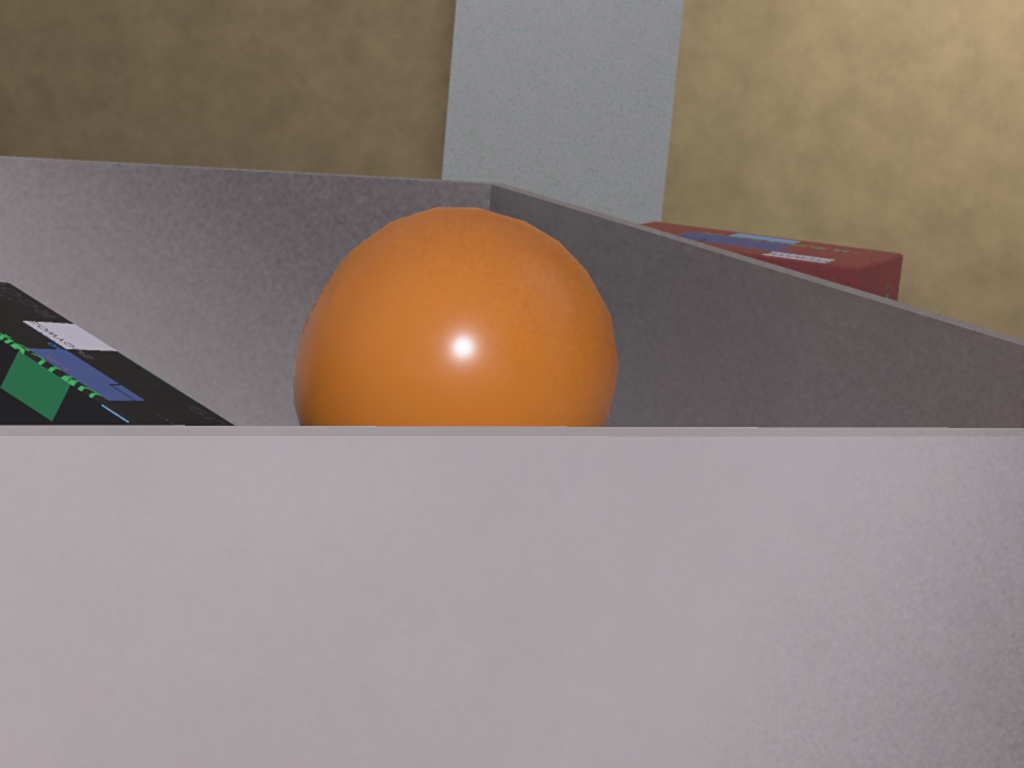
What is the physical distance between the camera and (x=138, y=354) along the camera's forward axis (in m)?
0.636

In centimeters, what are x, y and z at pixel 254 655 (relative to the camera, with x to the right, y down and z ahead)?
(-3.5, 3.6, 26.8)

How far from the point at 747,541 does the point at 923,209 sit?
3120 mm

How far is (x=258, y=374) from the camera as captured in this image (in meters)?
0.653

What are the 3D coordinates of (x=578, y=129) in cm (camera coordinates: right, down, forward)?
(7.8, -30.0, 235.5)

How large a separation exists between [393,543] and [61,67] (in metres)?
3.461

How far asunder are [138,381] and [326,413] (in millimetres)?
54

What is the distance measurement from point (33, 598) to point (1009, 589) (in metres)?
0.152

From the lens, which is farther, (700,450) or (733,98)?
(733,98)

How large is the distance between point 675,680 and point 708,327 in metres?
0.245

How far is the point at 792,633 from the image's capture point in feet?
0.984

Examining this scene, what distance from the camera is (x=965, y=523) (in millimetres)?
308

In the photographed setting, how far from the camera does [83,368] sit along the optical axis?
1.509 feet

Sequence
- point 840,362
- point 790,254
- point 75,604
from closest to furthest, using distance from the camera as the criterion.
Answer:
1. point 75,604
2. point 840,362
3. point 790,254

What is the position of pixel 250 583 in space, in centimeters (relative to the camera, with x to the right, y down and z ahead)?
(-3.5, 2.7, 26.5)

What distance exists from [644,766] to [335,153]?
3.269 meters

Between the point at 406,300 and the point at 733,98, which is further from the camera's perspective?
the point at 733,98

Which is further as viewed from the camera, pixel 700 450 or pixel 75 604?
pixel 700 450

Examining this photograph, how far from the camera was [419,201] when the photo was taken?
662 millimetres

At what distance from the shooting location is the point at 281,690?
0.886 ft

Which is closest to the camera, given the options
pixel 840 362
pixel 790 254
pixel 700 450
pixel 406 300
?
pixel 700 450

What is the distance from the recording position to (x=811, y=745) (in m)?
0.306

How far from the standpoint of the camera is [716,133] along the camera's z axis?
337.6cm
